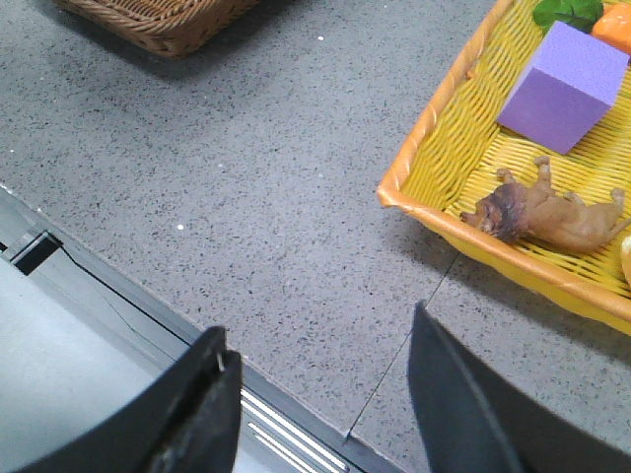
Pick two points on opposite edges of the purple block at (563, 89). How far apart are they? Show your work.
Physical span ≈ 6.1 cm
Edge pixels: (525, 69), (606, 111)
Span in pixels = √((606 - 525)² + (111 - 69)²) = 91 px
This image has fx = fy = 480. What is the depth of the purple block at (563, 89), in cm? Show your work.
Distance from the camera = focal length × physical span / span in pixels = 480 × 6.1 / 91 = 32.2 cm
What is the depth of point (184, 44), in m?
0.425
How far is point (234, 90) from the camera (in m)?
0.433
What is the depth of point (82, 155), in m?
0.392
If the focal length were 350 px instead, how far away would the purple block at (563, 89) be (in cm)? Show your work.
Distance from the camera = focal length × physical span / span in pixels = 350 × 6.1 / 91 = 23.5 cm
